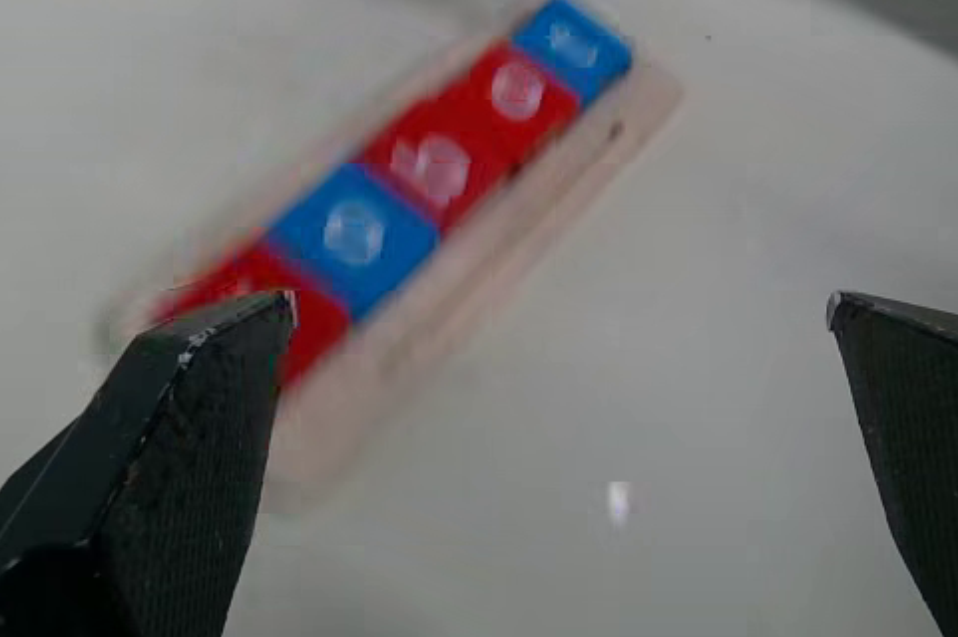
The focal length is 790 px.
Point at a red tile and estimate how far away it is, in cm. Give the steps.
Position in the image: (433, 158)
Edge pixels: (396, 120), (477, 201)
Size in the image = sqrt((477 - 396)^2 + (201 - 120)^2) = 115 px
True size: about 3.1 cm
Distance = focal length * true size / size in the image = 790 * 3.1 / 115 = 21.3 cm
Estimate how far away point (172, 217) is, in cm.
18.2
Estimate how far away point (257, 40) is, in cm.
21.8
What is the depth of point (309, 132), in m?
0.206
